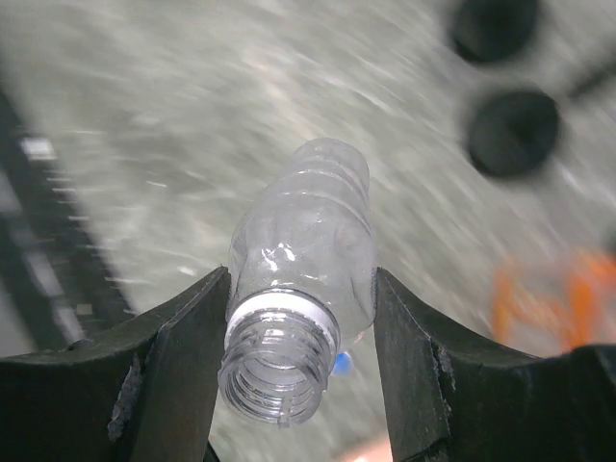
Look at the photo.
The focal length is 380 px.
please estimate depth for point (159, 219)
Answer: It's roughly 0.424 metres from the lens.
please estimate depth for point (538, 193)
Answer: It's roughly 0.406 metres from the lens.
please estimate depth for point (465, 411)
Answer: It's roughly 0.058 metres from the lens.
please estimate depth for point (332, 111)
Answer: It's roughly 0.425 metres from the lens.
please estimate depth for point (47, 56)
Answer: It's roughly 0.447 metres from the lens.
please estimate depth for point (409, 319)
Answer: It's roughly 0.092 metres from the lens.
